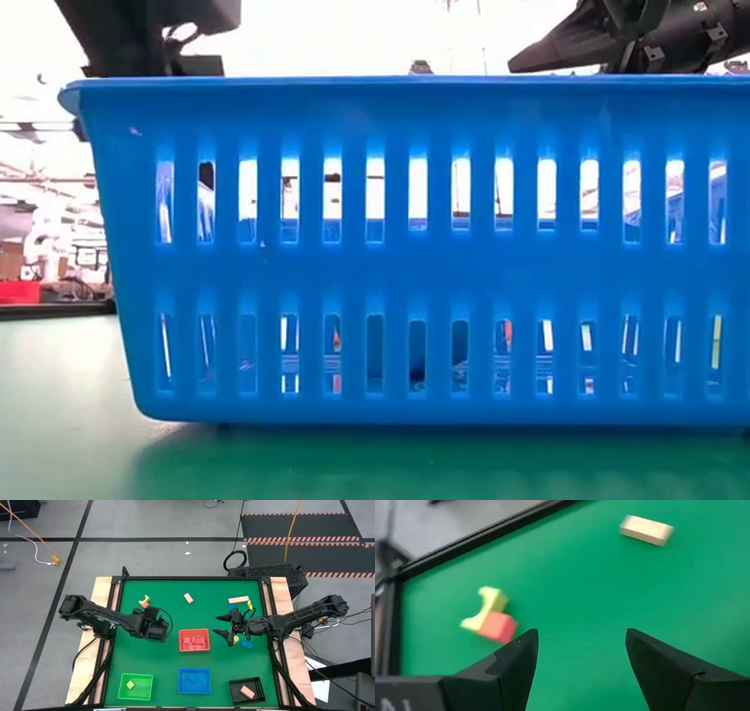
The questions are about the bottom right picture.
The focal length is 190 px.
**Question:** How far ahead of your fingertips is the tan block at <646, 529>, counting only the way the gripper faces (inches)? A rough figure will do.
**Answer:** 8 inches

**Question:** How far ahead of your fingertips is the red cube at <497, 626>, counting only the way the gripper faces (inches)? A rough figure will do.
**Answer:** 5 inches

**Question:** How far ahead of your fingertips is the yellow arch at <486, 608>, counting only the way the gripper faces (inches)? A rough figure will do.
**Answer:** 5 inches

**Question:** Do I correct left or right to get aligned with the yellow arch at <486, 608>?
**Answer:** left

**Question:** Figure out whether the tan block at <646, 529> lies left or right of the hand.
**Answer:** right

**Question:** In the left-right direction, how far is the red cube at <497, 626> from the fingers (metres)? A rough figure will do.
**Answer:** left: 0.09 metres

